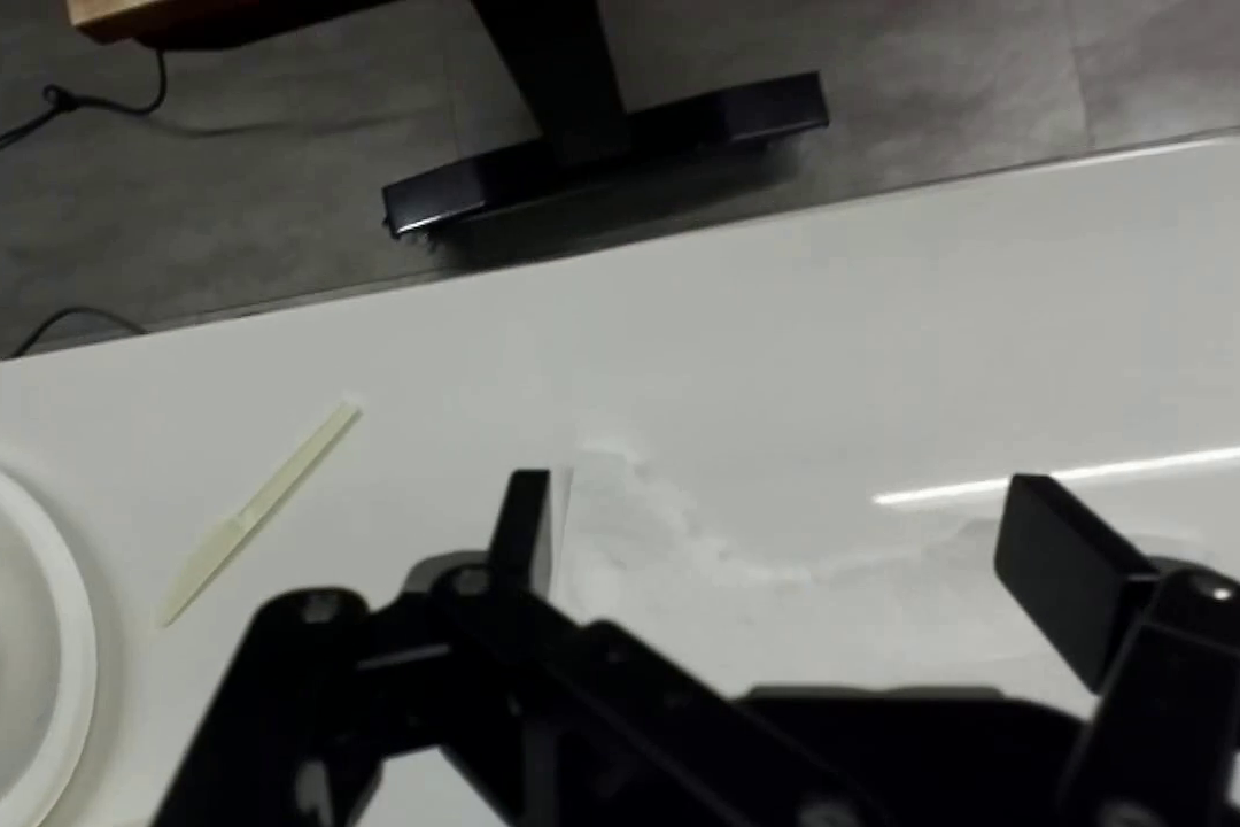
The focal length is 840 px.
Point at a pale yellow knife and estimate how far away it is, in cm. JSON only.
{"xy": [258, 515], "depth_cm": 42.3}
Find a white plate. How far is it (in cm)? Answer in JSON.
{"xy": [63, 621], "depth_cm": 41.5}
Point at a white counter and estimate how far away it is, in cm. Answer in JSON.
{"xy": [735, 346], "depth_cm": 40.0}
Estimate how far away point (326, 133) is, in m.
1.316
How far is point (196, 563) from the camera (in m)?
0.427
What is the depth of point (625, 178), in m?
1.166
